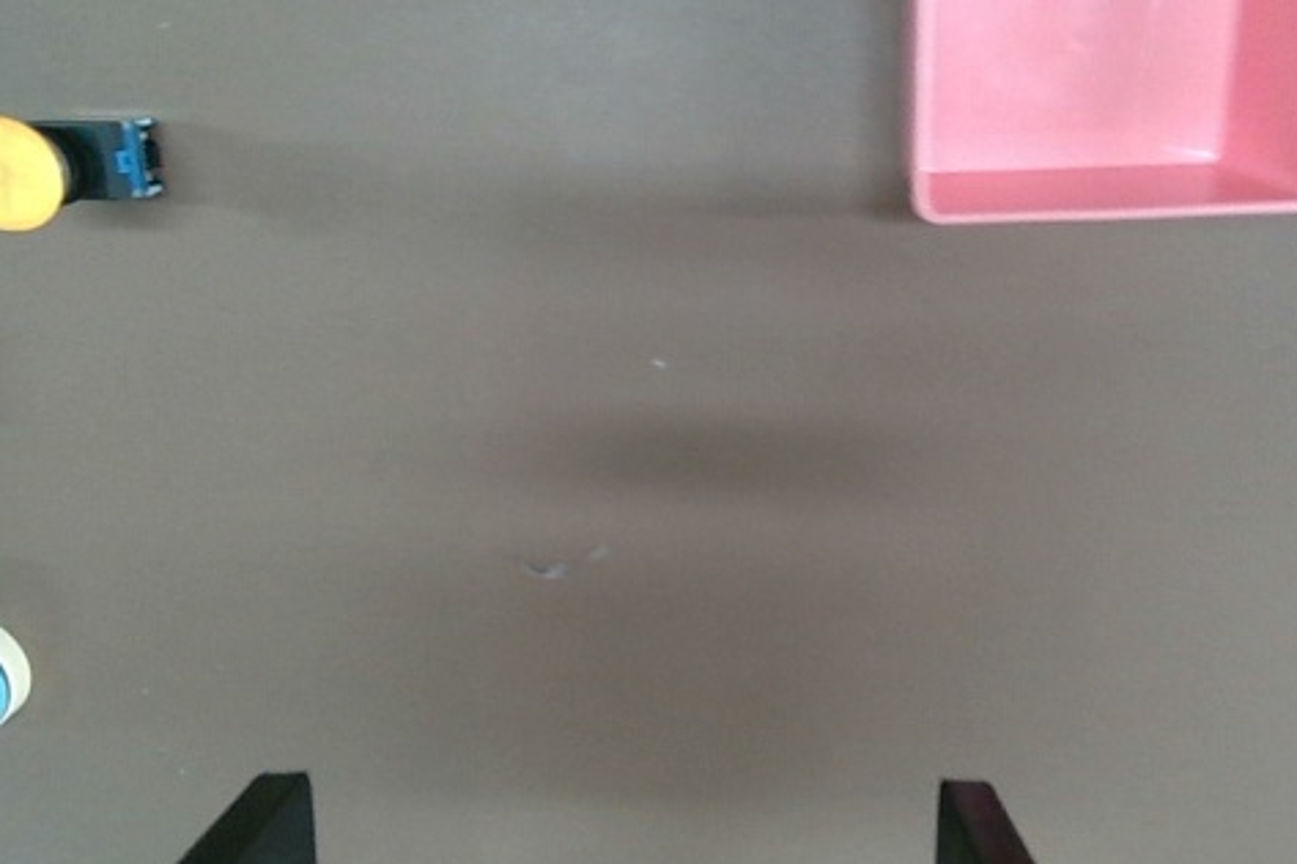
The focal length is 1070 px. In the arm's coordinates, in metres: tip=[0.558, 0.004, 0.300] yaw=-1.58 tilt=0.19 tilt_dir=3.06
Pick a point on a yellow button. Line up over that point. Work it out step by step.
Yellow button: at (6, 176)
Going straight down, the gripper lands at: (682, 341)
Gap right in the picture ≈ -0.228 m
Gap up in the picture ≈ 0.080 m
Picture right, in the arm's axes = (cos(yaw), sin(yaw)) = (cos(-1.58), sin(-1.58)) = (-0.009, -1.000)
Picture up, in the arm's axes = (-sin(yaw), cos(yaw)) = (1.000, -0.009)
Move = gap right × picture right + gap up × picture up = -0.228 × (-0.009, -1.000) + 0.080 × (1.000, -0.009) = (0.082, 0.227) m
Goal = tip + move = (0.558, 0.004) + (0.082, 0.227) = (0.640, 0.231) m
Length of the move = √(0.082² + 0.227²) = 0.241 m
Lined up before moving (within 0.02 m)? 0.241 ≥ 0.02, so no
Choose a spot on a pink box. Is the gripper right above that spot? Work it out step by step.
Pink box: at (1133, 39)
Going straight down, the gripper lands at: (682, 341)
Gap right in the picture ≈ 0.181 m
Gap up in the picture ≈ 0.121 m
Picture right, in the arm's axes = (cos(yaw), sin(yaw)) = (cos(-1.58), sin(-1.58)) = (-0.009, -1.000)
Picture up, in the arm's axes = (-sin(yaw), cos(yaw)) = (1.000, -0.009)
Move = gap right × picture right + gap up × picture up = 0.181 × (-0.009, -1.000) + 0.121 × (1.000, -0.009) = (0.119, -0.182) m
Goal = tip + move = (0.558, 0.004) + (0.119, -0.182) = (0.677, -0.178) m
Length of the move = √(0.119² + (-0.182)²) = 0.217 m
Lined up (within 0.02 m)? 0.217 ≥ 0.02, so no
